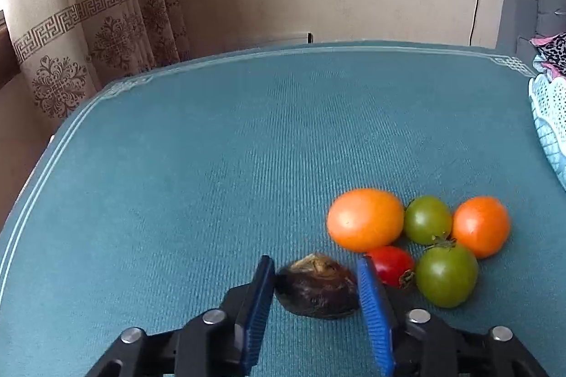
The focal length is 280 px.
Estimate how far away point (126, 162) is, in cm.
21.7
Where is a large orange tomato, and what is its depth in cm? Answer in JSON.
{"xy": [366, 217], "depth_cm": 14.5}
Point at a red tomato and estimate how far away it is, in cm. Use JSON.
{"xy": [391, 262], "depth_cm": 13.3}
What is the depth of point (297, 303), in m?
0.12
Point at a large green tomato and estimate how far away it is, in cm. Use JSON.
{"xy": [447, 272], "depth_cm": 12.2}
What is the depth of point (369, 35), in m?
1.24
